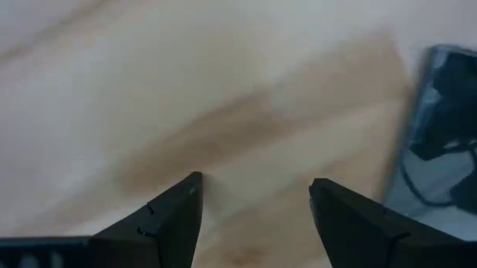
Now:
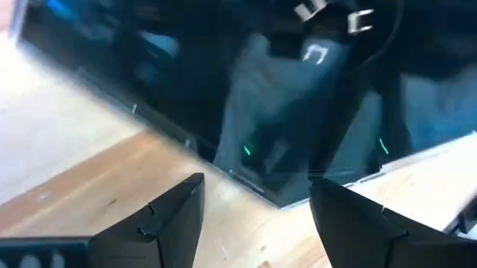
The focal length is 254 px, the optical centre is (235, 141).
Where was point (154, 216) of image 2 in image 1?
on the gripper
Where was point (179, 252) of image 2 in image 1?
on the gripper
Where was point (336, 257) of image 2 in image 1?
on the gripper
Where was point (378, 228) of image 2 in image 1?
on the gripper
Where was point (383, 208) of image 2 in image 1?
on the gripper
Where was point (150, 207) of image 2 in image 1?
on the gripper
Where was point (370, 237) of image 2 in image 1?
on the gripper
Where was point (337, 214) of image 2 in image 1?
on the gripper
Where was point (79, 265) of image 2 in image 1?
on the gripper
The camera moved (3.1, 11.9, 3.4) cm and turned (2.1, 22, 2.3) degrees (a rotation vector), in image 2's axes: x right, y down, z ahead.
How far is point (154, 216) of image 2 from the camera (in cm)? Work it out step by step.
In image 1: it moves with the camera, so can't triangulate
Depth ≈ 6.6 cm
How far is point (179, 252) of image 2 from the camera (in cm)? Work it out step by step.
In image 1: it moves with the camera, so can't triangulate
Depth ≈ 7.3 cm
